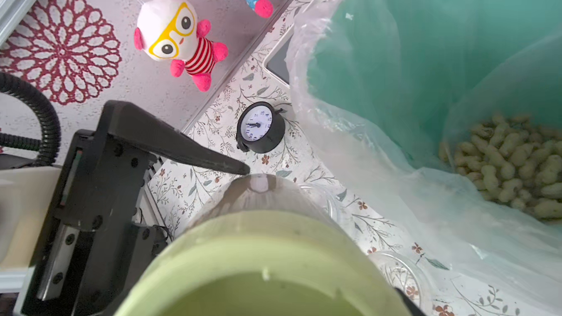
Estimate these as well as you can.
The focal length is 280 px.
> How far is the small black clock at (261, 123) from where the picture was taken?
It's 529 millimeters away.
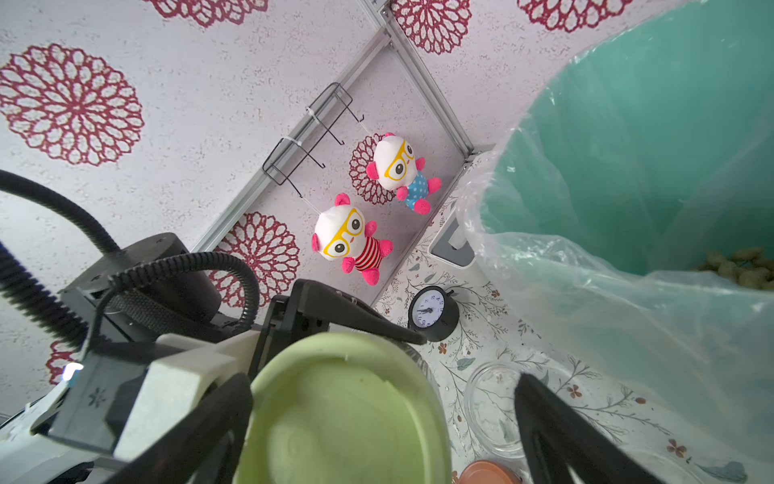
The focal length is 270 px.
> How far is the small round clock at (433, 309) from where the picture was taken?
It's 487 millimeters away.
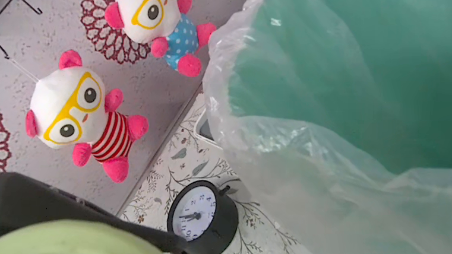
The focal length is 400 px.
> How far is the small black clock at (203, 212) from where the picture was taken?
It's 508 millimeters away.
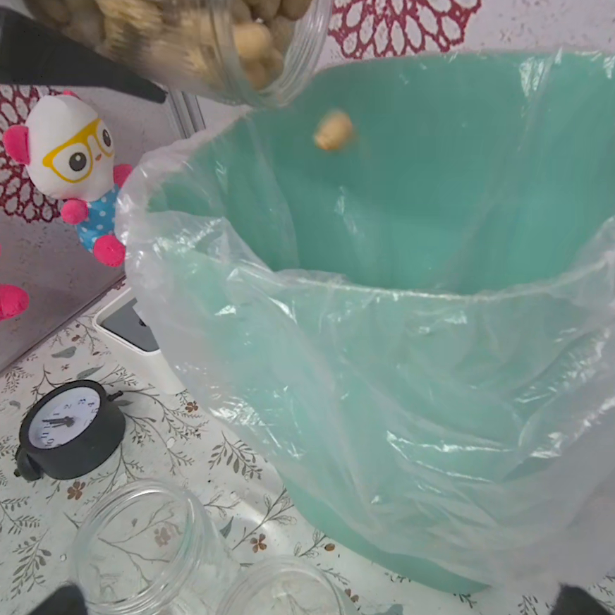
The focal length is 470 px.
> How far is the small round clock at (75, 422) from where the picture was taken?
It's 464 millimeters away.
